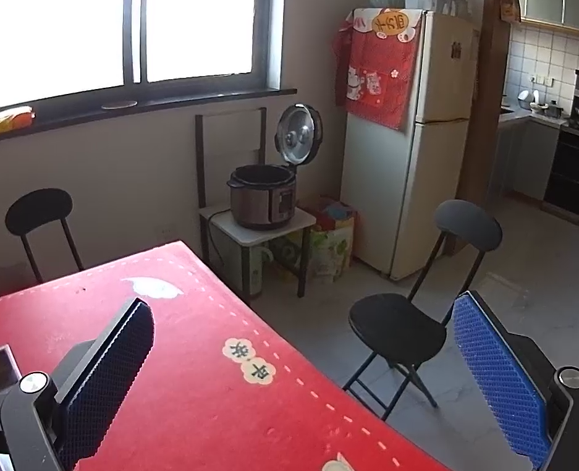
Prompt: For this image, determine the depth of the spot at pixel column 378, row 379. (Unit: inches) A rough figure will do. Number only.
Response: 55

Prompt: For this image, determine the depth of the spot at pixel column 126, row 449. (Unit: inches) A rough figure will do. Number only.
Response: 16

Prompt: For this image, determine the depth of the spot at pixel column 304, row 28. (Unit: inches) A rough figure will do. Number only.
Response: 67

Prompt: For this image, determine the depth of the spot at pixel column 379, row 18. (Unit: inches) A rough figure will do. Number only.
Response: 60

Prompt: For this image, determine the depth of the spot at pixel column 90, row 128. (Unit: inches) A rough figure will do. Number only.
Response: 50

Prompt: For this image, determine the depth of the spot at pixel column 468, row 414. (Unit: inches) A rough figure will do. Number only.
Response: 48

